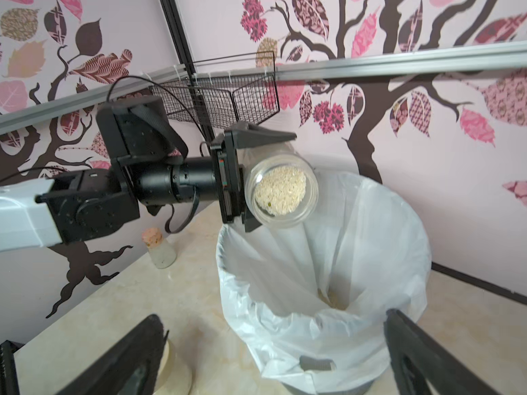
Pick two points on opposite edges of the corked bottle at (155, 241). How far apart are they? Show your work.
Real span ≈ 11.9 cm
Opposite edges: (149, 228), (168, 265)
Span in the image = sqrt((168 - 149)^2 + (265 - 228)^2) = 42 px
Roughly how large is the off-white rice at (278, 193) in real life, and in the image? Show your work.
Real span ≈ 5.8 cm
Opposite edges: (266, 211), (296, 168)
Span in the image = sqrt((296 - 266)^2 + (211 - 168)^2) = 52 px
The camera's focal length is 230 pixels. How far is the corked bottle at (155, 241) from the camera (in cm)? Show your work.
Distance from the camera = focal length * real span / span in the image = 230 * 11.9 / 42 = 65.2 cm
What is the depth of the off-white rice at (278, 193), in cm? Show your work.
Distance from the camera = focal length * real span / span in the image = 230 * 5.8 / 52 = 25.7 cm
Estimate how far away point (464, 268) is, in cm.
55.3
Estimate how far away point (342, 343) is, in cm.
21.7
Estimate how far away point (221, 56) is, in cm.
67.0
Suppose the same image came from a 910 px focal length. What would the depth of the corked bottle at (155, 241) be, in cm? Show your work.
Distance from the camera = focal length * real span / span in the image = 910 * 11.9 / 42 = 257.8 cm
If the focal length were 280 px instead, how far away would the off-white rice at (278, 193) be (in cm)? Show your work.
Distance from the camera = focal length * real span / span in the image = 280 * 5.8 / 52 = 31.2 cm
